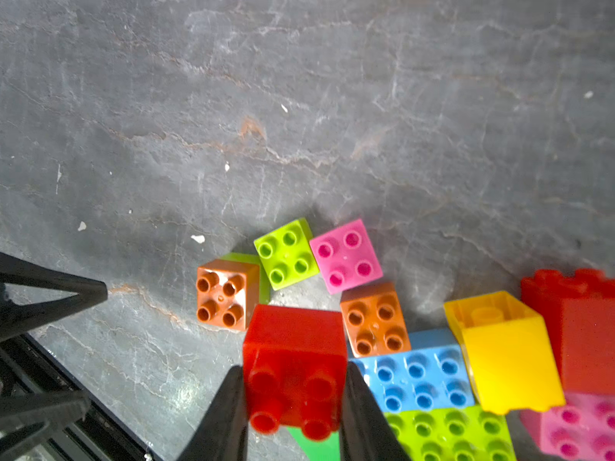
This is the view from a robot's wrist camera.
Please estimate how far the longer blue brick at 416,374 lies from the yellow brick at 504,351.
around 1.7 inches
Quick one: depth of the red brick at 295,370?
around 3.0 inches
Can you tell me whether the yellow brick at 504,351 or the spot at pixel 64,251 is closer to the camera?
the yellow brick at 504,351
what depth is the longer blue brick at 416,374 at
around 5.6 inches
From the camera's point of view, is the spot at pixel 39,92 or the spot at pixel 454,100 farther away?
the spot at pixel 39,92
